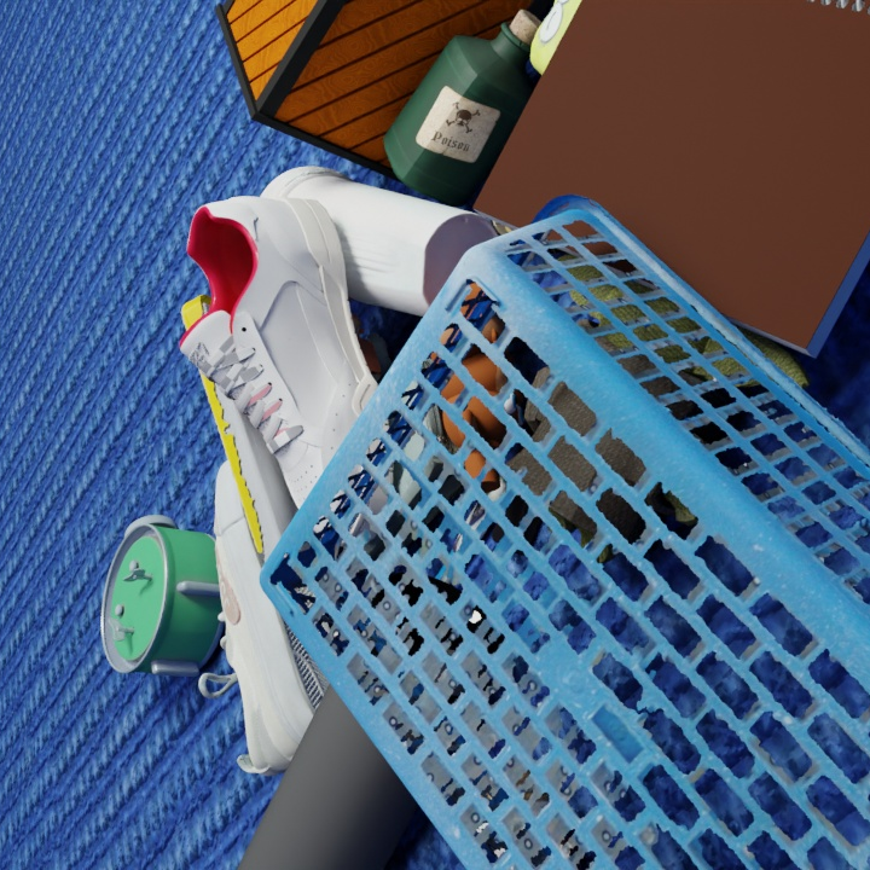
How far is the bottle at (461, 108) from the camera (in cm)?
73.8
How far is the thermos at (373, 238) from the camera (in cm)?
77.8
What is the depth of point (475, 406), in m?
0.629
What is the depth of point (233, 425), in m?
0.750
